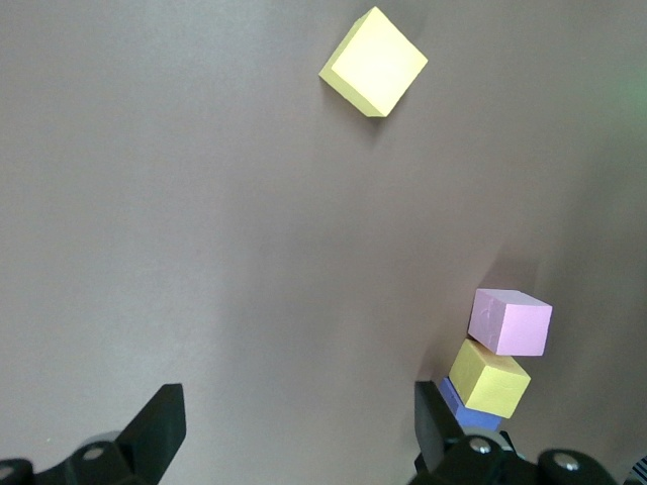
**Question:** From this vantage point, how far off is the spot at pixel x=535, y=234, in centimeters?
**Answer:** About 47.2 cm.

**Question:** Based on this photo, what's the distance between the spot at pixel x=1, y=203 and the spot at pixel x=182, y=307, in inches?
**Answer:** Roughly 7.5 in.

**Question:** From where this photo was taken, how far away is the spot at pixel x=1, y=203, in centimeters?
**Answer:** Approximately 35.8 cm.

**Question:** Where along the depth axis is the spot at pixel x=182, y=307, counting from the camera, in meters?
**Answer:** It's roughly 0.419 m from the lens.

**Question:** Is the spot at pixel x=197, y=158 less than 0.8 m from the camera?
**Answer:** yes

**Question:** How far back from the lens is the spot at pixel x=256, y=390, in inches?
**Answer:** 18.4 in or so.

